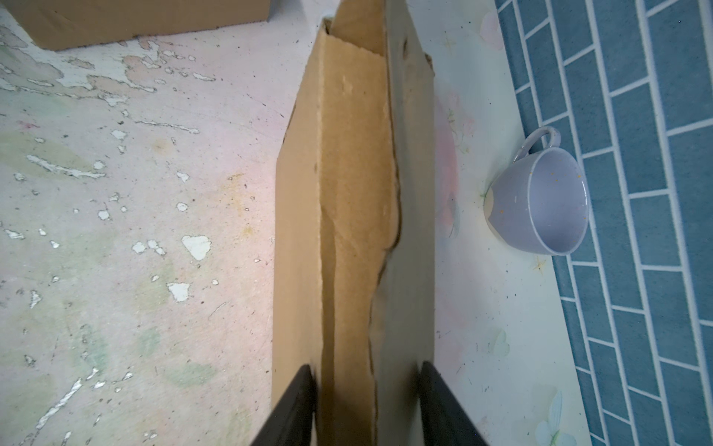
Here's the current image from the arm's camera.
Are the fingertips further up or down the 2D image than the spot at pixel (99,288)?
down
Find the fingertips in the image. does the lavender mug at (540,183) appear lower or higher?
higher
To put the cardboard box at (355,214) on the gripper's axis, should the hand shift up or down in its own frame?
up
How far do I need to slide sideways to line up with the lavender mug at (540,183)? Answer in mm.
248 to the right
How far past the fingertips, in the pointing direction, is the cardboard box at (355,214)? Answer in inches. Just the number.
0.6
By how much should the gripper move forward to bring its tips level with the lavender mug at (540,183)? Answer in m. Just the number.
0.272
